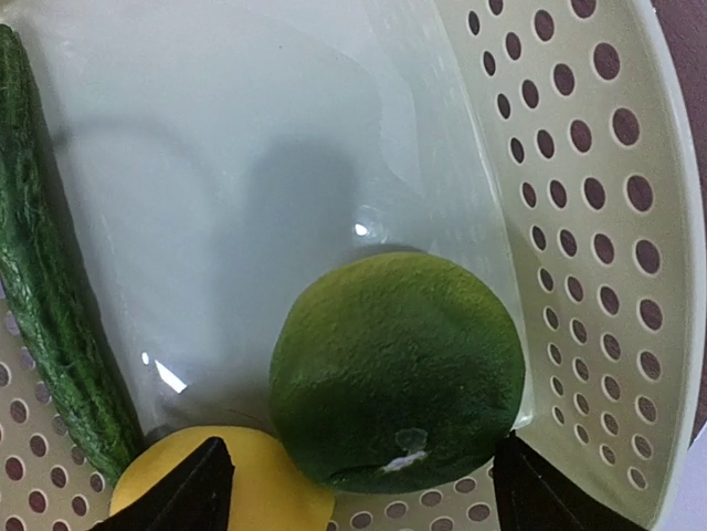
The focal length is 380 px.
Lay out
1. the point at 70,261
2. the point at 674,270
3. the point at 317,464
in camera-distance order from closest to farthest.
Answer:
the point at 674,270 → the point at 317,464 → the point at 70,261

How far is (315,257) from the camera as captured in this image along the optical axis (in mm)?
127

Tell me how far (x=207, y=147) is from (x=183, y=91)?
0.078 ft

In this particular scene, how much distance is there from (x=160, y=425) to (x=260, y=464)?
0.060 meters

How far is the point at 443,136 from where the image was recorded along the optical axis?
0.411 ft

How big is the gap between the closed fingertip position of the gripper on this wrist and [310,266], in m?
0.067

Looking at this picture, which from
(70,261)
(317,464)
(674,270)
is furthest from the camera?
(70,261)

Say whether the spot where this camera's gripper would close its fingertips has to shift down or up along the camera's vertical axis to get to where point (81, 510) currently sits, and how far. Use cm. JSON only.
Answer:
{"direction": "down", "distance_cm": 4.2}

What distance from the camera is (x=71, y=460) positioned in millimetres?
103

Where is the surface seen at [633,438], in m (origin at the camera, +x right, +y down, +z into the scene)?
(0.081, 0.052, 0.082)

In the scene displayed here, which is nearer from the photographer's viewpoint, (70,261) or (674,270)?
(674,270)

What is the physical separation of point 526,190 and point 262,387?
11.6cm

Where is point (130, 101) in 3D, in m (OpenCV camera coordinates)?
(-0.084, -0.059, 0.111)

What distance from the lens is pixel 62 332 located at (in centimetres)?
10.0

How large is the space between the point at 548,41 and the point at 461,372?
85 millimetres

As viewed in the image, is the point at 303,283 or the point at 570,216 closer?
the point at 570,216

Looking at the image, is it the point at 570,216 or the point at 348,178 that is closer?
the point at 570,216

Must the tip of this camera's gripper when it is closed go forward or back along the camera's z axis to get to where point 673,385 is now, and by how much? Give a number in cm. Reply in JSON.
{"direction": "back", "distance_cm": 2.7}

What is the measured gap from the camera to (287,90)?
11.7 cm

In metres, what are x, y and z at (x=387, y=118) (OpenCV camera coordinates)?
(0.010, -0.049, 0.122)

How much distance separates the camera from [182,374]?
0.129 metres

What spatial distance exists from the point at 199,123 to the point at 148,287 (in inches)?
2.42

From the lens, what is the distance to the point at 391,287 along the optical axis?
0.279 feet

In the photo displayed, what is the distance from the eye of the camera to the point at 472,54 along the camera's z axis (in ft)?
0.362

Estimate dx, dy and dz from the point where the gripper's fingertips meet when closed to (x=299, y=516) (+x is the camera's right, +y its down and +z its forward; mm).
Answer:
(-20, 22, 3)

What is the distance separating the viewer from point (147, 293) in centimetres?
12.3

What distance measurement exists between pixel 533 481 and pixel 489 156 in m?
0.105
